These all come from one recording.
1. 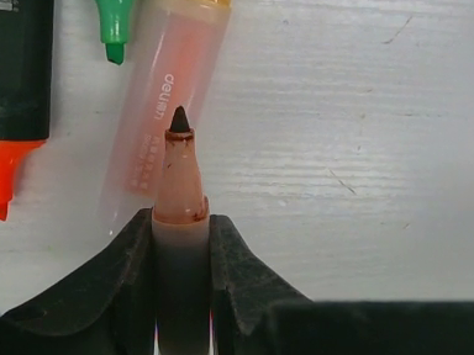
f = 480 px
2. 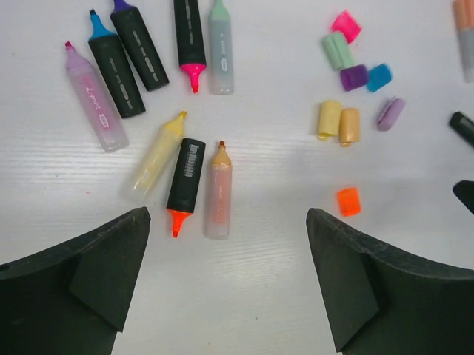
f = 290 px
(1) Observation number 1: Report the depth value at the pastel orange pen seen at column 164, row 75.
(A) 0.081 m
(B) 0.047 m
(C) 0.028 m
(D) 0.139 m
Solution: D
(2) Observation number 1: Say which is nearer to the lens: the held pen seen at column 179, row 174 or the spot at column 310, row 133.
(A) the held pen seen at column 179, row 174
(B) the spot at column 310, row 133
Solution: A
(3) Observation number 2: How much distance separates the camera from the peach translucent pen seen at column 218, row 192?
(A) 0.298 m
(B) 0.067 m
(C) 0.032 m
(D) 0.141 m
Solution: A
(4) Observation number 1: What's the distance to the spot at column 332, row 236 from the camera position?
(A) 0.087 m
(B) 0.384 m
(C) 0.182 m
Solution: C
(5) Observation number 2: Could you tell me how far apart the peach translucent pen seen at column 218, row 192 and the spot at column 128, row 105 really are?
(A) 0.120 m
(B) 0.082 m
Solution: A
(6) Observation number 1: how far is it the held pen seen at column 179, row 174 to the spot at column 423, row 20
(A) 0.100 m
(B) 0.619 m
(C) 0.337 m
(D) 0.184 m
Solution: A
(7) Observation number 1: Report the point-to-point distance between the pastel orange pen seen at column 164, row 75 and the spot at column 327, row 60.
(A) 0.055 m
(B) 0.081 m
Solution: A
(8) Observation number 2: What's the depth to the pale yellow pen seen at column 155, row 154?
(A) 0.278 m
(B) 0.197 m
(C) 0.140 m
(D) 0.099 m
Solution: A
